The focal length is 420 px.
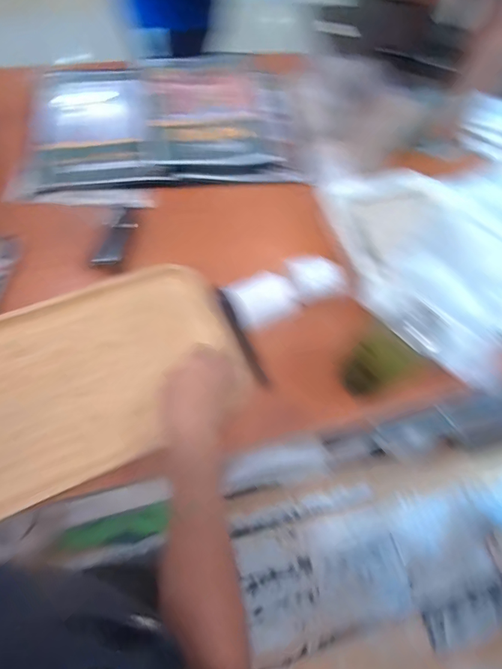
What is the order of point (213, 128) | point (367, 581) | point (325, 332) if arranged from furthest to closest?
point (367, 581)
point (213, 128)
point (325, 332)

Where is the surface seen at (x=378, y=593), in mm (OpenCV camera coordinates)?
(352, 709, 1251)

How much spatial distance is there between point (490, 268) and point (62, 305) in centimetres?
63.2

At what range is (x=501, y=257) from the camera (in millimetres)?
675

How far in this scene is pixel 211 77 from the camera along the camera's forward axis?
779 millimetres

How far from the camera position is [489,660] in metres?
1.267

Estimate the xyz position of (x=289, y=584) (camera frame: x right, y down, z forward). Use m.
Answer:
(0.104, 0.683, 1.238)

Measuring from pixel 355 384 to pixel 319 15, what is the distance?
584 millimetres

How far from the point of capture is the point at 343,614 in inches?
48.16

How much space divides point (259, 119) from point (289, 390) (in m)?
0.506

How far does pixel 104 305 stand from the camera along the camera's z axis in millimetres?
557

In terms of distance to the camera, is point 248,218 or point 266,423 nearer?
point 266,423

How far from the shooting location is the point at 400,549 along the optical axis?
129.7 centimetres

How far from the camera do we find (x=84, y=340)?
21.17 inches

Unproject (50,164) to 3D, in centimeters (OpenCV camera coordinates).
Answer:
(-33.0, -28.0, 65.2)

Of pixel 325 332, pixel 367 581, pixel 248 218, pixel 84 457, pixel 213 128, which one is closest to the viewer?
pixel 84 457

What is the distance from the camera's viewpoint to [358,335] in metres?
0.536

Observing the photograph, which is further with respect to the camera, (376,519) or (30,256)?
(376,519)

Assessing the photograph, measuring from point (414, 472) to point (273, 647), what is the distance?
0.608 m

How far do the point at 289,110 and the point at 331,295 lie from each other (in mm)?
425

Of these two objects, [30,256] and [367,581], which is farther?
[367,581]

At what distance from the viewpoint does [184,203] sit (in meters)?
0.658

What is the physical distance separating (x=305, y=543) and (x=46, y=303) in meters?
1.066
